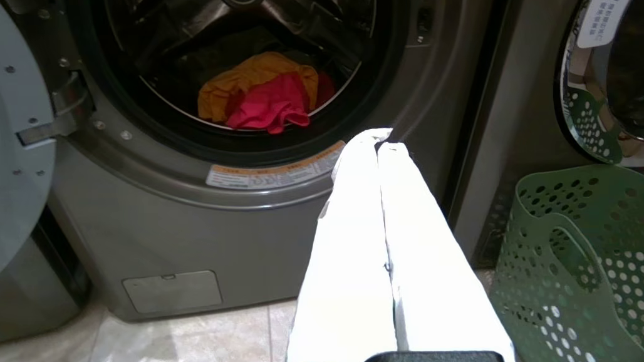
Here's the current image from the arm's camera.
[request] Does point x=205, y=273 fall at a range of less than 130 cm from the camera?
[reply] yes
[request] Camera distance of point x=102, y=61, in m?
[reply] The camera is 0.523 m from point x=102, y=61.
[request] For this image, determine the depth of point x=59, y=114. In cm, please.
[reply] Close to 49.1 cm.
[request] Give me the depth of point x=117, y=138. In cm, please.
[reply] It's about 59.5 cm away.
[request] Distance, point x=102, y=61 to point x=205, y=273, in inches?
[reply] Best guess: 15.8 in.
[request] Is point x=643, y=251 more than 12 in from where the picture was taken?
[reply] yes
